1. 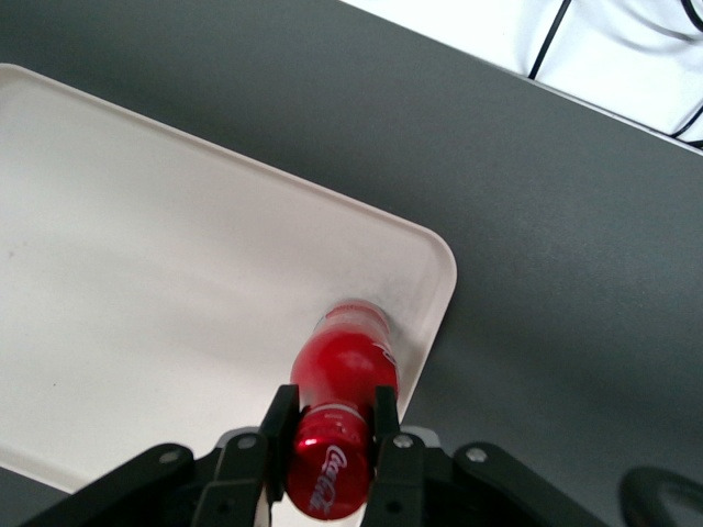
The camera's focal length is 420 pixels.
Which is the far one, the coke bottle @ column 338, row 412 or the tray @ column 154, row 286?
The tray
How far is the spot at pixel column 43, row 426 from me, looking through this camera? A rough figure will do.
Approx. 305 millimetres
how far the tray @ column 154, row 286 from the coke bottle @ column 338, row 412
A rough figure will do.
Approx. 230 millimetres
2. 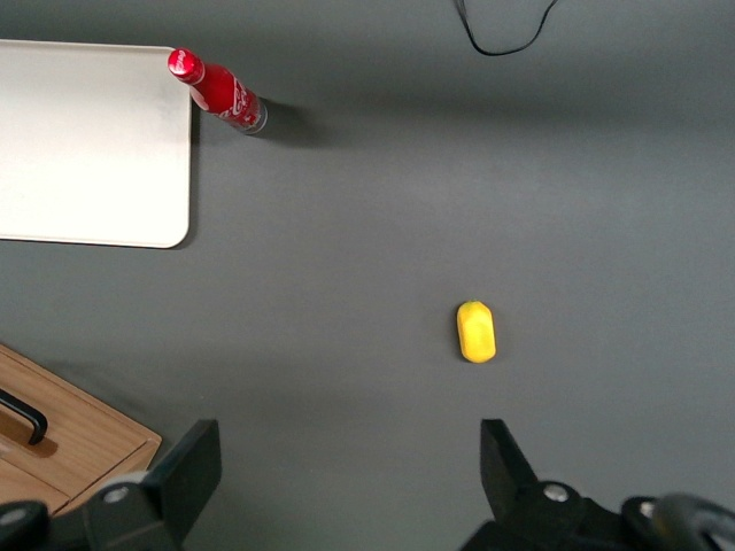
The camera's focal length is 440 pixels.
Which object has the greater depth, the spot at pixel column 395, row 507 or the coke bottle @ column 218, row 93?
The spot at pixel column 395, row 507
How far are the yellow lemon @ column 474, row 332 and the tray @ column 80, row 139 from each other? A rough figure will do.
Approx. 594 millimetres
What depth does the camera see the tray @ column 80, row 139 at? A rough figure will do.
Approx. 605 millimetres
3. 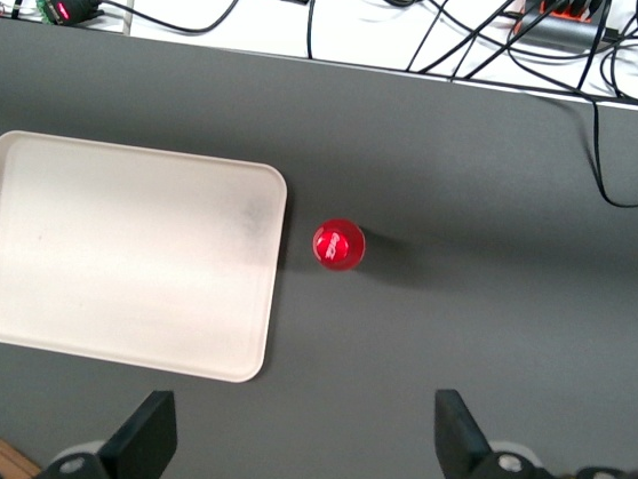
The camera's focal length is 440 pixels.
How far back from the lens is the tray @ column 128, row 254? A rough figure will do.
Approx. 555 millimetres
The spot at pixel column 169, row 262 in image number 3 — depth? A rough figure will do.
Approx. 551 millimetres
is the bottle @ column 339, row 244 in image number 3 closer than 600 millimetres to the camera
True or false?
True
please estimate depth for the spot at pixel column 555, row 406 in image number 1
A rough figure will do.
Approx. 310 millimetres
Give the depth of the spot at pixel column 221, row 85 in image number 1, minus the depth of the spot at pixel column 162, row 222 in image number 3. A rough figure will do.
-240 millimetres
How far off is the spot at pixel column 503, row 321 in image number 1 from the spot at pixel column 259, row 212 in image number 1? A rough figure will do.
Approx. 196 millimetres
